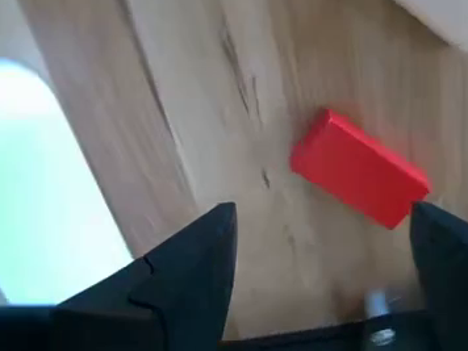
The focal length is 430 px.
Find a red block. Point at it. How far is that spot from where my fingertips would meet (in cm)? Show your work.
Where the fingertips would meet: pixel (329, 220), depth ≈ 10.9 cm
Red block: pixel (346, 163), depth ≈ 19.5 cm
Ahead = object depth − fingertip depth = 19.5 − 10.9 = 8.6 cm
Right of the fingertips ≈ 1.6 cm
Down from the fingertips ≈ -1.1 cm
Straight-line distance = √(ahead² + right² + down²) = √(8.6² + 1.6² + (-1.1)²) = 8.8 cm
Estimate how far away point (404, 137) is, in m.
0.20
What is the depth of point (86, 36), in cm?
18.2
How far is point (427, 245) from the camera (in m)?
0.10
